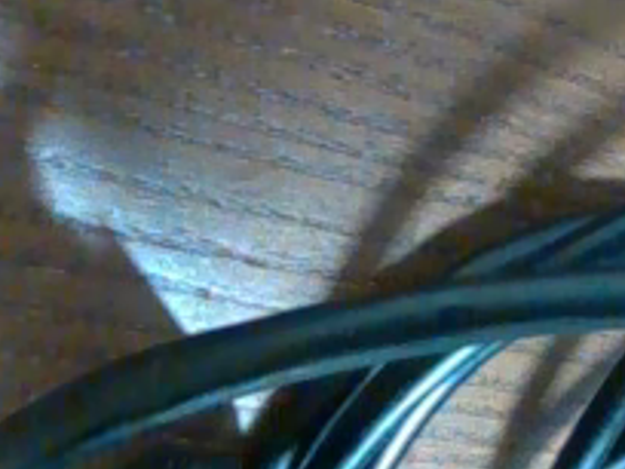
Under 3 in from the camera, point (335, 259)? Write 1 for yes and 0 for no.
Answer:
0
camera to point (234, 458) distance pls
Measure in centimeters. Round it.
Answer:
Around 10 cm
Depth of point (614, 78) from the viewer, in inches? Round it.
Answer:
Around 4 in
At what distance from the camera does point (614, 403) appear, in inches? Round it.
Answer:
Around 4 in
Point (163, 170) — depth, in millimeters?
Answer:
Around 88 mm
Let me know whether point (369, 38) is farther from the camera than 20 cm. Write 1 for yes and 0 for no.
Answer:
0
